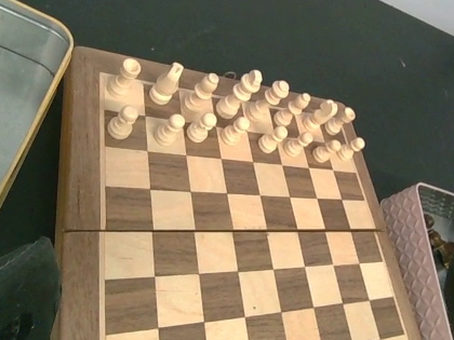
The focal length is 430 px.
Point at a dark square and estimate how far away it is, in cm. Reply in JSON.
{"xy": [131, 298], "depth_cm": 24.9}
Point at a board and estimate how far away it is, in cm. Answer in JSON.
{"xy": [222, 260], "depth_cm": 29.3}
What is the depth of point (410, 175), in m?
0.52
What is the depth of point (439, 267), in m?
0.46
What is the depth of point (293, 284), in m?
0.32
